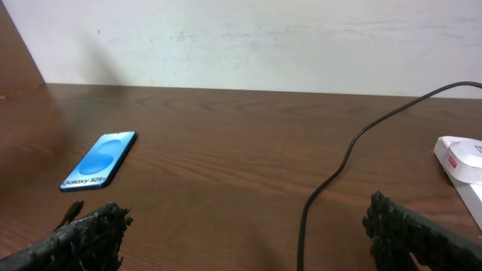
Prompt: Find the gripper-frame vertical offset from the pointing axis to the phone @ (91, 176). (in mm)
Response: It's 147mm down in the gripper's frame.

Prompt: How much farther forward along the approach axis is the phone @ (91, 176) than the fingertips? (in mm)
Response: 246mm along the approach axis.

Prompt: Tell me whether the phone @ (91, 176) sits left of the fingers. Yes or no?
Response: Yes

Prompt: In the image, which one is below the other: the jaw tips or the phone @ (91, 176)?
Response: The jaw tips appear below the phone @ (91, 176) in the image.

